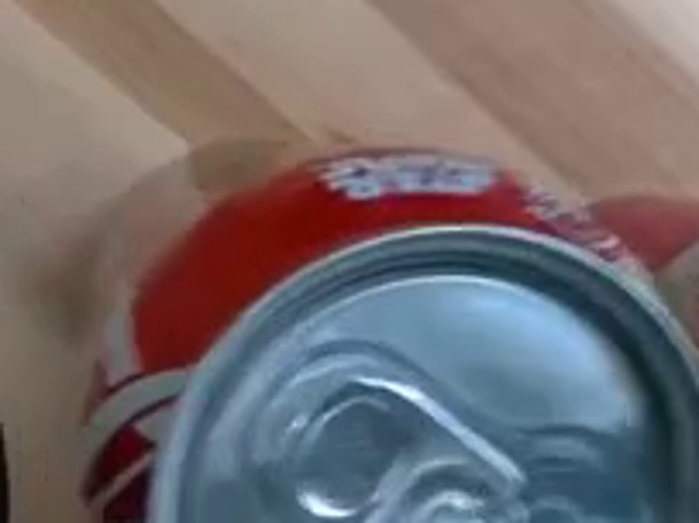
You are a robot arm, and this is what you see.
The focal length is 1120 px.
measured depth of the red can at (x=425, y=500) (cm): 10.6
the spot at (x=445, y=204) observed depth (cm): 10.7
the spot at (x=29, y=400) depth estimate (cm): 21.1
depth to the spot at (x=222, y=490) (cm): 10.1
